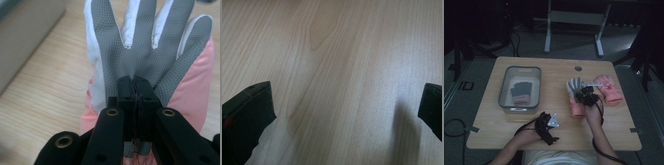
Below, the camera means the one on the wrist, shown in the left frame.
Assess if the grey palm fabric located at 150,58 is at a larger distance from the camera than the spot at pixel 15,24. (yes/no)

No.

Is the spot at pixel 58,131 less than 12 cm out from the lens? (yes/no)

No.

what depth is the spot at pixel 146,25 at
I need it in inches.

Roughly 4.7 in.

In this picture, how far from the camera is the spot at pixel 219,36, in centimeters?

22.9 cm, roughly.

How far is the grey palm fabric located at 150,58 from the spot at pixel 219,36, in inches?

It comes to 7.4 in.

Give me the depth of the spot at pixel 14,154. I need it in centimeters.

I'd say 18.7 cm.

